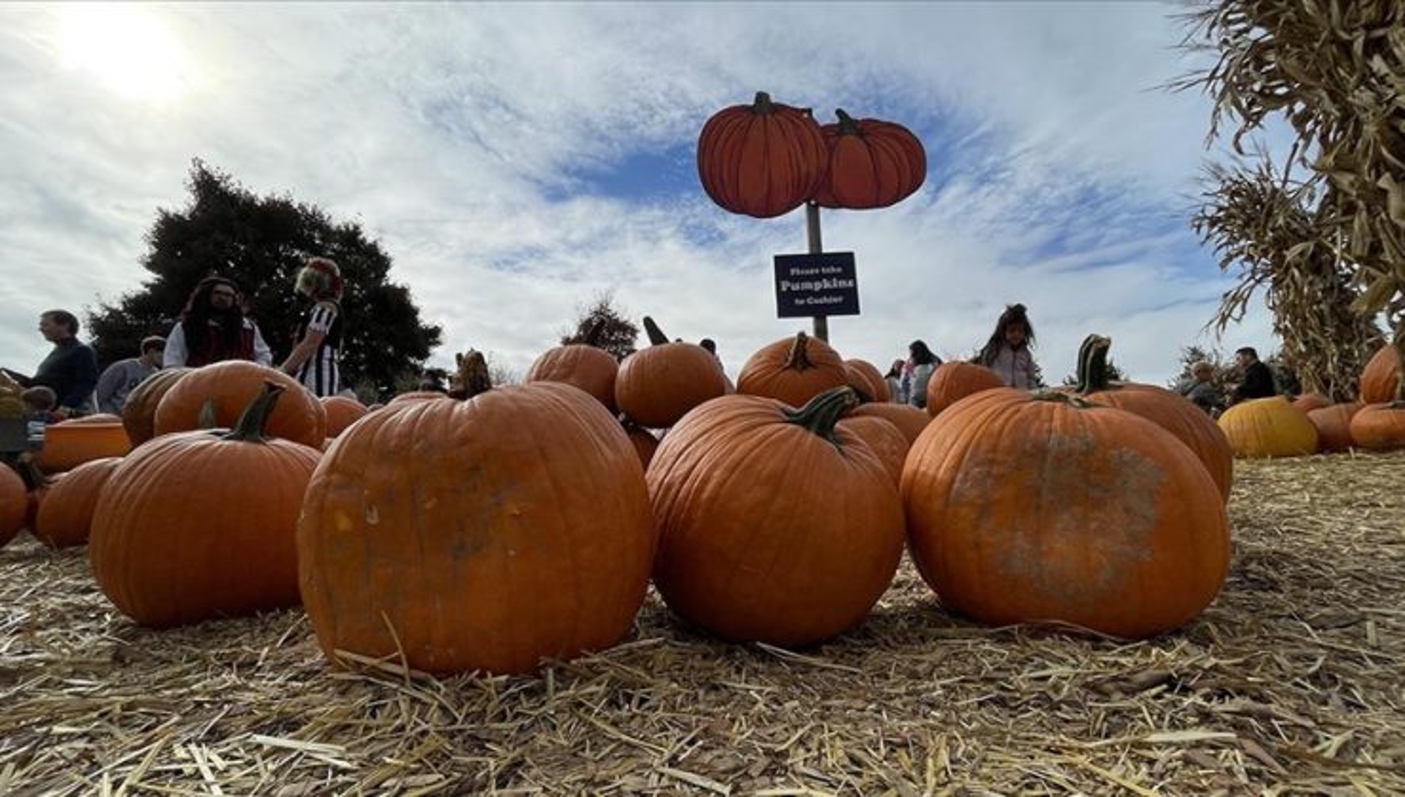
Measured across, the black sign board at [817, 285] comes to 41 cm.
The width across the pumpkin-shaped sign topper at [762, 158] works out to 70 cm.
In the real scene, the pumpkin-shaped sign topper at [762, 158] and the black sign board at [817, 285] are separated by 87 cm, point to point.
